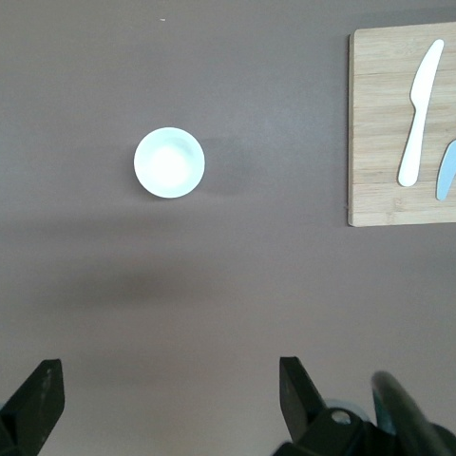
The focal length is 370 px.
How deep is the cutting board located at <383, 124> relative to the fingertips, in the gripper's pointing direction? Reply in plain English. In the pointing direction, the distance still to close between the jaws and the cutting board located at <383, 124> is 30.4 centimetres.
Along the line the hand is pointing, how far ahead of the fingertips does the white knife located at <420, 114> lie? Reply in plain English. The along-axis distance from the fingertips to the white knife located at <420, 114> works out to 30.1 centimetres.
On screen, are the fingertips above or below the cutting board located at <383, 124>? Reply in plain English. In the picture, the fingertips are below the cutting board located at <383, 124>.
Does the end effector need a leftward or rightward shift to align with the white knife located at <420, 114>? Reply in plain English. Measured against the claw, the white knife located at <420, 114> lies right.
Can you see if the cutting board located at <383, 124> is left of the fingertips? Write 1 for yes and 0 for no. 0
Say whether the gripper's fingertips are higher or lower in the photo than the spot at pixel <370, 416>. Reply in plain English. The gripper's fingertips are higher in the photo.
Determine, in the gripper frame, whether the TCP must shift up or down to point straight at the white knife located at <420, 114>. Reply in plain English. For pointing at the white knife located at <420, 114>, the required vertical shift in the end effector's frame is up.
